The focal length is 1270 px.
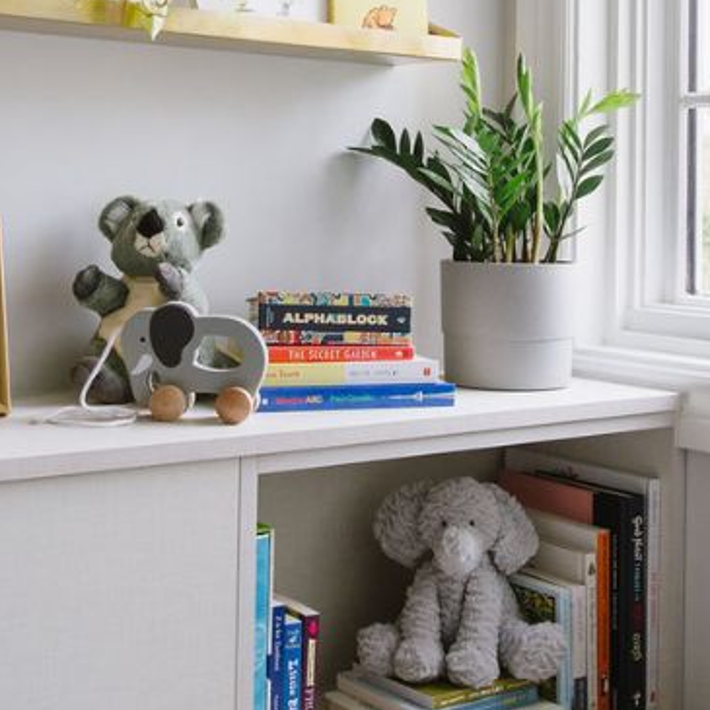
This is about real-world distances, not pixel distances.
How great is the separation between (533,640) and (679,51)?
92 cm

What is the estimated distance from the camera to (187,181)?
1.76 m

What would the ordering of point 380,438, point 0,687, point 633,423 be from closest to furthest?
1. point 0,687
2. point 380,438
3. point 633,423

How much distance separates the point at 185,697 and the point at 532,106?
0.99m

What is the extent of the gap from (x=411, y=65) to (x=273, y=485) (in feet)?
2.22

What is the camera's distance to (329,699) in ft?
5.95

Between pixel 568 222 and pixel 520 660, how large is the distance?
0.68 meters

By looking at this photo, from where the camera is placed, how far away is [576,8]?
1964 millimetres

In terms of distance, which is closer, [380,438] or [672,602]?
[380,438]

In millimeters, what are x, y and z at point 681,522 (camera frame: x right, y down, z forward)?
(470, 239, 1835)

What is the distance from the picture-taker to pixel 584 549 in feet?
5.94

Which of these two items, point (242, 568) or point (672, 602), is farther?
point (672, 602)

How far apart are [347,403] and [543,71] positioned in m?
0.74

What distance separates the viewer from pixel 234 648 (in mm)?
1410

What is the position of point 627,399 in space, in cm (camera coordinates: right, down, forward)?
(37, 6, 175)

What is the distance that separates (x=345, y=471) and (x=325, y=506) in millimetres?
59

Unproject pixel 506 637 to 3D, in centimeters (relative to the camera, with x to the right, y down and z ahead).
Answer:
(21, 38, 177)

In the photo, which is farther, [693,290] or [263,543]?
[693,290]

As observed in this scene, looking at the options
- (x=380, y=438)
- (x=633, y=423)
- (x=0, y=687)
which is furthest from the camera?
(x=633, y=423)

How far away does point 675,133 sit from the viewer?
1.97 metres

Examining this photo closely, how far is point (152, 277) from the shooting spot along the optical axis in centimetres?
160

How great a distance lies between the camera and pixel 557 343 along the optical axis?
1814 millimetres

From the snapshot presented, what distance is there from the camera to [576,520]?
186 cm
